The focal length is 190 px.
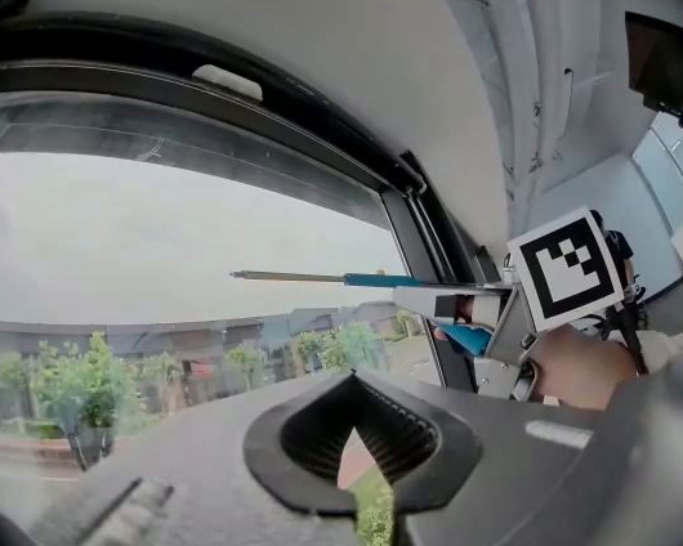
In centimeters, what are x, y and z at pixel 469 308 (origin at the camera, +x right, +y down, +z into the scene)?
(10.1, 2.8, 13.5)

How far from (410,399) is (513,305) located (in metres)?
0.093

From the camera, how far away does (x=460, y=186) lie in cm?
65.8

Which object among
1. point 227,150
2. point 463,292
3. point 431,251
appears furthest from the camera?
point 431,251

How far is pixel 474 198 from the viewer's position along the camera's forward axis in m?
0.766

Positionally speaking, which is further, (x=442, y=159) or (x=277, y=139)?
(x=442, y=159)

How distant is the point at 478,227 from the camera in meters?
1.117

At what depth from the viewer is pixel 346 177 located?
38.8 cm

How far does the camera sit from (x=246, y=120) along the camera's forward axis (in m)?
0.225

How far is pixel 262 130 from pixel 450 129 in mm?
464

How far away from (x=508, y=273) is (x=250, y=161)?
329mm

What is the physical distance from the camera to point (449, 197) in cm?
72.8

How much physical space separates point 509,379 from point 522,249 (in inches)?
3.87

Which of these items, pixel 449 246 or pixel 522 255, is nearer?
pixel 522 255

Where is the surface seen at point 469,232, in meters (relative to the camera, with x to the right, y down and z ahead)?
(0.885, -0.286, 1.183)

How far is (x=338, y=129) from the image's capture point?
239mm

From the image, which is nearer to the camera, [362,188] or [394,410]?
[394,410]

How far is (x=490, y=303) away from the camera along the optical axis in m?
0.122

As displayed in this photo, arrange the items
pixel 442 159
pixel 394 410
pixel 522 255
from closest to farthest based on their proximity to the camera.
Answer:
pixel 394 410, pixel 522 255, pixel 442 159

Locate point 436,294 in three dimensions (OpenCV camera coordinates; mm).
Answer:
(80, 18, 154)

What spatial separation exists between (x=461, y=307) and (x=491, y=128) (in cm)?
60.8

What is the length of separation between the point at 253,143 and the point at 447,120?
1.497 feet

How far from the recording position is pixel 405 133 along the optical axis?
0.411m
